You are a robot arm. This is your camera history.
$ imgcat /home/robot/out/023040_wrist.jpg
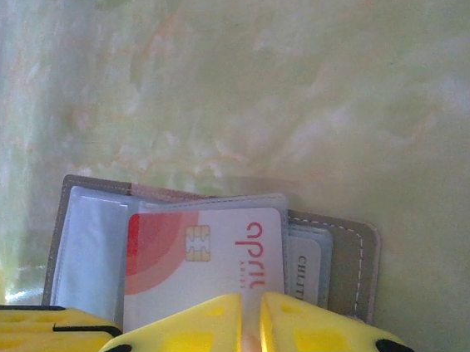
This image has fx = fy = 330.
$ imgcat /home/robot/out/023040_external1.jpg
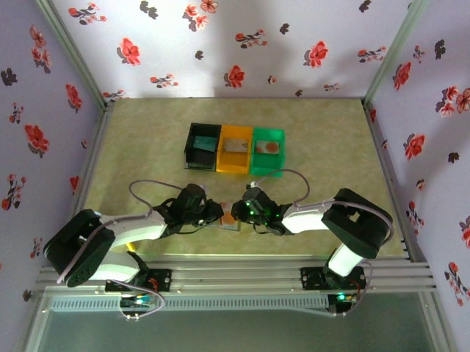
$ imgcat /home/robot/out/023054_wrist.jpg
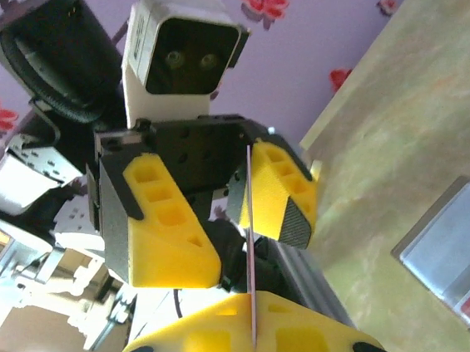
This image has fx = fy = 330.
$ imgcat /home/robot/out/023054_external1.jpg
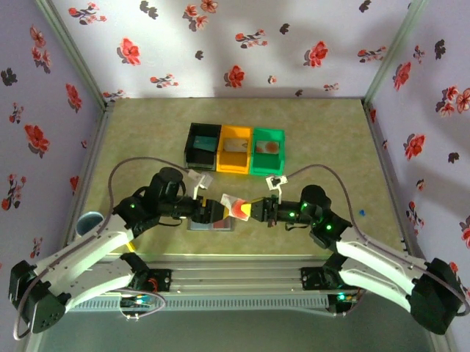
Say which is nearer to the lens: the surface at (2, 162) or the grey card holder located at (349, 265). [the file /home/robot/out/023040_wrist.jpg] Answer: the grey card holder located at (349, 265)
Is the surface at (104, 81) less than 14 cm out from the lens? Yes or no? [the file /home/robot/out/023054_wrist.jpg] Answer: no
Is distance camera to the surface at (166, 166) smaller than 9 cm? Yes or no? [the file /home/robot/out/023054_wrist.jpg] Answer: no
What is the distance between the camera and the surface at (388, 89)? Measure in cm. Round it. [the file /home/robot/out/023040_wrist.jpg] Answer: 8 cm
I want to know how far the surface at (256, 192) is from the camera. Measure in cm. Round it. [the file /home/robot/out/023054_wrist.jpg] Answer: 19 cm
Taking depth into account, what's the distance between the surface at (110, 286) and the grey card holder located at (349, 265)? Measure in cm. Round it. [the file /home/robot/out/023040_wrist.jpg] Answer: 11 cm
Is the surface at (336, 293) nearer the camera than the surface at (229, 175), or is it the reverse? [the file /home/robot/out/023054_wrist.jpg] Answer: the surface at (229, 175)
